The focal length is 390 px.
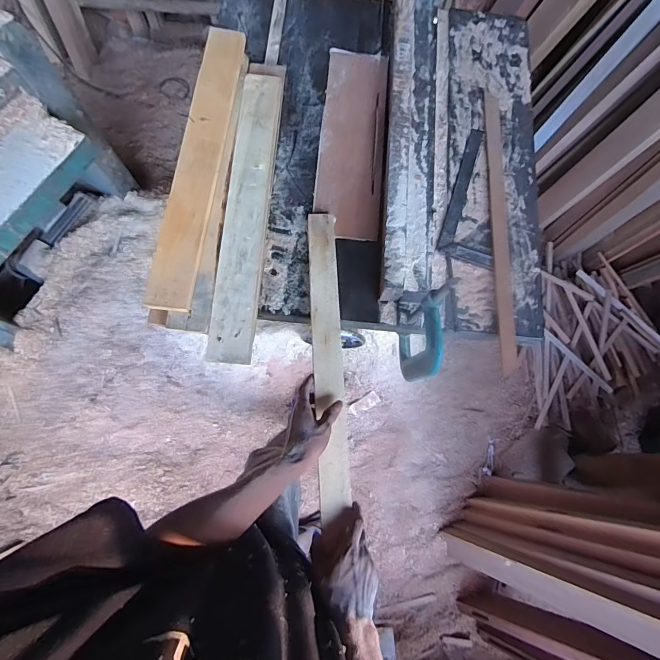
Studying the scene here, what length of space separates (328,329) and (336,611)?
1.328ft

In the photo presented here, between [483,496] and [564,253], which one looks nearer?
[483,496]

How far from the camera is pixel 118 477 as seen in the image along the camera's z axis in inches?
50.58

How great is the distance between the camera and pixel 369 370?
132.8 centimetres

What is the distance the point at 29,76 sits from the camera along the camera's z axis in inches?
35.52

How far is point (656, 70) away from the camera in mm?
1181

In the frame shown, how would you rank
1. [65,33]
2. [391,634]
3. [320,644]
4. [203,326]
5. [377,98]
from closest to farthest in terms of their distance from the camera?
[320,644] < [203,326] < [377,98] < [391,634] < [65,33]

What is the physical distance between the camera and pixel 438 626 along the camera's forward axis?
4.246 ft

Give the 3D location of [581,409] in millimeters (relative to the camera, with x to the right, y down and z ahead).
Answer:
(915, 289, 1417)

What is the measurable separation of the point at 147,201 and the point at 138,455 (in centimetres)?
85.7

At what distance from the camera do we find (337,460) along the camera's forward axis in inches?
24.13

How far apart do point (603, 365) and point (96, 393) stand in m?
1.761

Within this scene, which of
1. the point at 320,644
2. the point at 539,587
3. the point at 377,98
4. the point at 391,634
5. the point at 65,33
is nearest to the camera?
the point at 320,644

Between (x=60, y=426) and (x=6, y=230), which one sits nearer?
(x=6, y=230)

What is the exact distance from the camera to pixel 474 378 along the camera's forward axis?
143.8cm

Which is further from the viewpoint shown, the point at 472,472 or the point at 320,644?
the point at 472,472

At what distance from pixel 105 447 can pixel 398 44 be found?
141.0cm

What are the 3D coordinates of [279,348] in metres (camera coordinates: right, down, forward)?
(-0.166, 0.062, 1.275)

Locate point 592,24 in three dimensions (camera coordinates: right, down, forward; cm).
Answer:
(93.7, -108.9, 139.1)

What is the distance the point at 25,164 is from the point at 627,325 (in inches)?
76.89

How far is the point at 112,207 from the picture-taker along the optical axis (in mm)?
1333

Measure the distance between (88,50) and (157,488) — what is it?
173.5 centimetres

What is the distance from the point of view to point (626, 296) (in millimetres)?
1510
